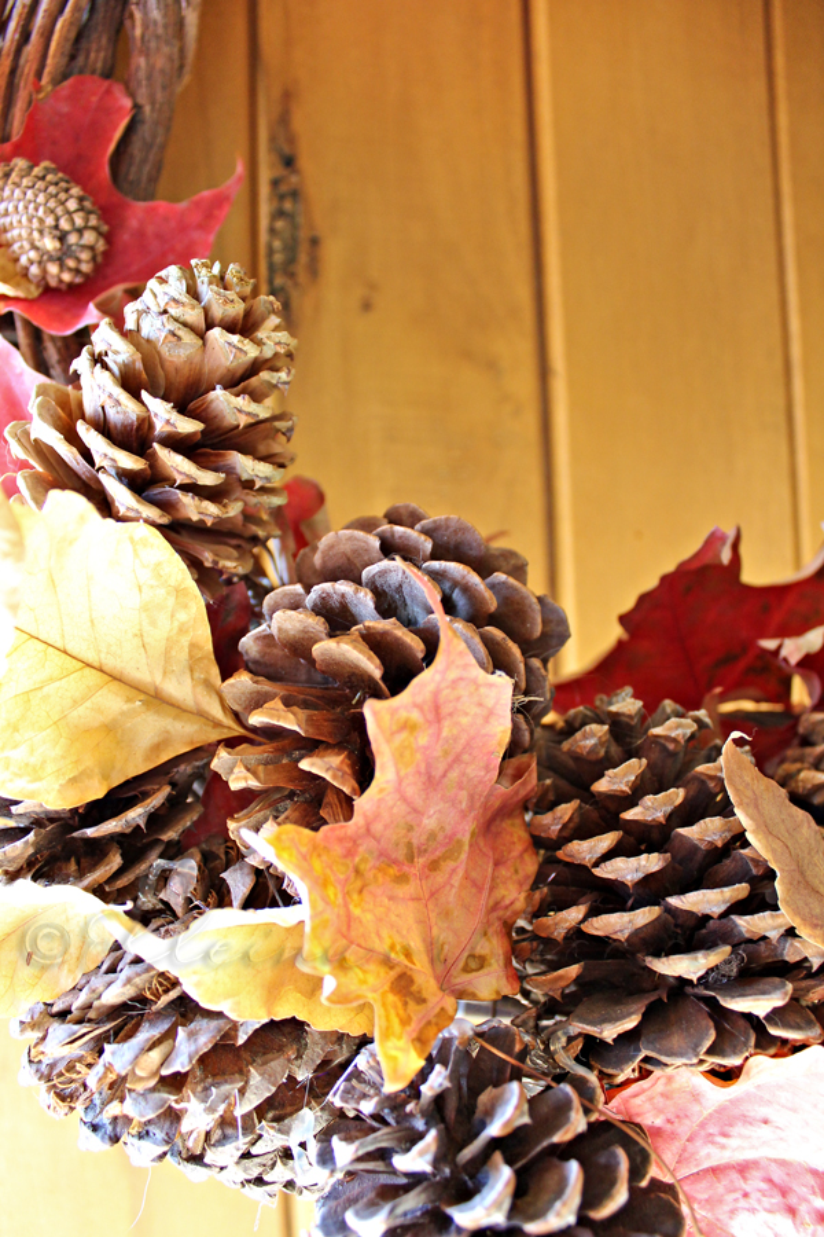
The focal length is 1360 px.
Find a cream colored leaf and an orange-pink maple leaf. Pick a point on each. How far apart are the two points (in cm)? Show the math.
Cream colored leaf: pixel (250, 969), depth ≈ 27.5 cm
Orange-pink maple leaf: pixel (420, 861), depth ≈ 28.4 cm
Gap in the image plane ≈ 4.0 cm
Depth gap = 28.4 - 27.5 = 0.9 cm
Total distance = √(gap in the image plane² + depth gap²) = √(4.0² + 0.9²) = 4.1 cm
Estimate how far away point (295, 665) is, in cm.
31.0
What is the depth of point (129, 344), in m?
0.31
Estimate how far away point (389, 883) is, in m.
0.28
